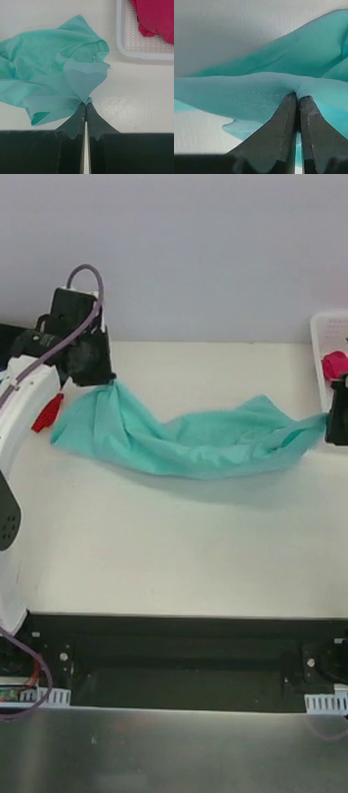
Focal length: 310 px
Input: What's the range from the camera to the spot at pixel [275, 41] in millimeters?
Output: 332
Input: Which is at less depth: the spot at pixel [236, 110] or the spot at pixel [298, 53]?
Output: spot at pixel [236, 110]
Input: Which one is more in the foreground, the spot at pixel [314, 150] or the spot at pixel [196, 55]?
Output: spot at pixel [314, 150]
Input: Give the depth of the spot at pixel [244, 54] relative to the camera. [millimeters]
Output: 336
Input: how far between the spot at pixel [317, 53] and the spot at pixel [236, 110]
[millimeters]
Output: 174
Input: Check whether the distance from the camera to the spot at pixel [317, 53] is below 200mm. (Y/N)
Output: N.
